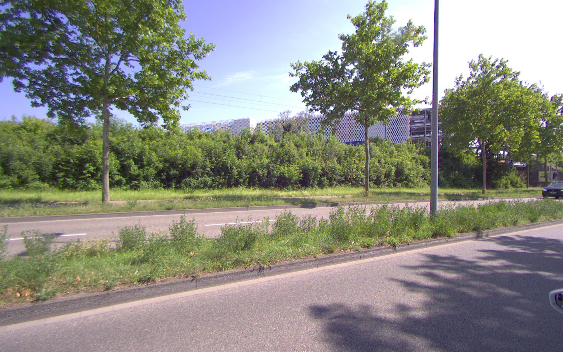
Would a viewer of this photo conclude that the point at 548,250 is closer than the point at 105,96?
Yes

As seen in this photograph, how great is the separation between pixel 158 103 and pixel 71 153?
1223 cm

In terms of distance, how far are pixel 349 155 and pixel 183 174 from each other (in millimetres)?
21503

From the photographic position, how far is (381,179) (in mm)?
35495

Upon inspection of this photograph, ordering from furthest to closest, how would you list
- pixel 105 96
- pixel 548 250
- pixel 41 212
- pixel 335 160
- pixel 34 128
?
pixel 335 160 > pixel 34 128 > pixel 105 96 > pixel 41 212 > pixel 548 250

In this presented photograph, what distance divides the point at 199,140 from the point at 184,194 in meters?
12.2

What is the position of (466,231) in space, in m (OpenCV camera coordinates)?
(4.63, 1.31, 7.32)

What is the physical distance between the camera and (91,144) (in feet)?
66.2

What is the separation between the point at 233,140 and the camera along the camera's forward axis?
29.7 meters

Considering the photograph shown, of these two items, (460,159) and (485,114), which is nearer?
(485,114)

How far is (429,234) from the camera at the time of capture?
6.71 m

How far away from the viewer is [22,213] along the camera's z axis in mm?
9132

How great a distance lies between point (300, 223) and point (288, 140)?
91.7ft

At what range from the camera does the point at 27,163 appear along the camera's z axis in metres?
20.1

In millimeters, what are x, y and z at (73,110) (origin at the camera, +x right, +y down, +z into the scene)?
(-10013, -3097, 13727)

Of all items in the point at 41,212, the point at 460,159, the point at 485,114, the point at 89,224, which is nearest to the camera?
the point at 89,224

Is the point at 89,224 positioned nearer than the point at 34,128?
Yes

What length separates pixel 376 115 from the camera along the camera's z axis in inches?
629

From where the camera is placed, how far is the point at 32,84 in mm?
12512

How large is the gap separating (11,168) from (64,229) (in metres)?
16.6

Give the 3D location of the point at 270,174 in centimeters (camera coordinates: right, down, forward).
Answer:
(-129, -31, 2788)

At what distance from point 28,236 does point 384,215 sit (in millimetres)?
8822

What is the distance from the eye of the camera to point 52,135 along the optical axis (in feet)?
77.7
